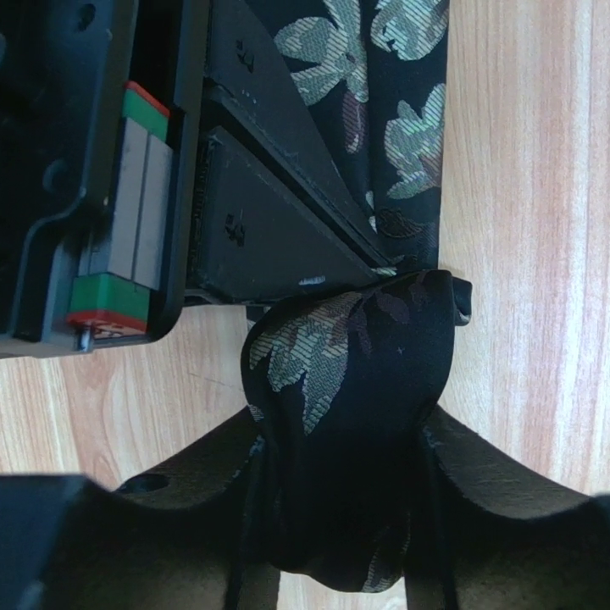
Measured at the fingertips, my distance to the fabric near (346,352) is 3.9 centimetres.
